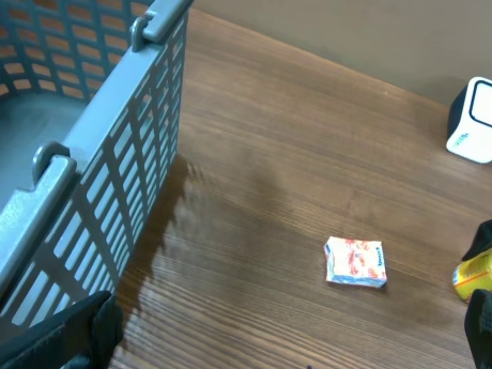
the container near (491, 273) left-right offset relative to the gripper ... 22.3 cm right
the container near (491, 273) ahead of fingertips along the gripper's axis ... 23.6 cm
